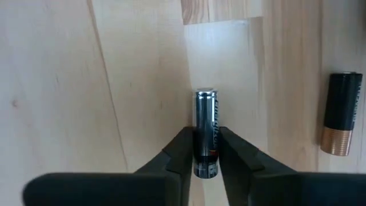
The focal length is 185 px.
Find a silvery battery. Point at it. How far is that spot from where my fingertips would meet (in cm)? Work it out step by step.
Where the fingertips would meet: pixel (203, 135), depth ≈ 10.9 cm
Silvery battery: pixel (205, 123), depth ≈ 8.7 cm
Ahead = object depth - fingertip depth = 8.7 - 10.9 = -2.2 cm
Right of the fingertips ≈ -0.1 cm
Down from the fingertips ≈ -0.9 cm
Straight-line distance = √(ahead² + right² + down²) = √((-2.2)² + (-0.1)² + (-0.9)²) = 2.4 cm
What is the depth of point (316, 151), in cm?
11.5
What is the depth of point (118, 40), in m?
0.09
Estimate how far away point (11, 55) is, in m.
0.08
